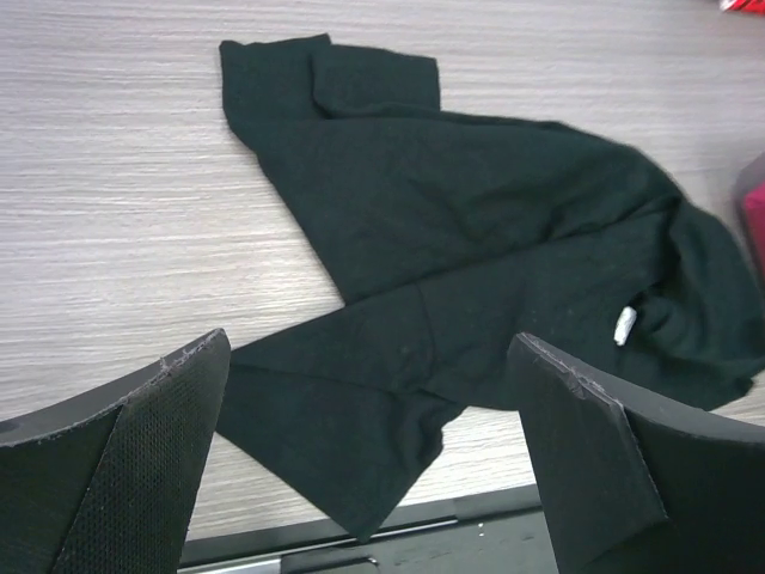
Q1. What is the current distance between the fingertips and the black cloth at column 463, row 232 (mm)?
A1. About 291mm.

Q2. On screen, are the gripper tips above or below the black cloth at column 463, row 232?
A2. Below.

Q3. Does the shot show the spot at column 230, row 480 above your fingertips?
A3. No.

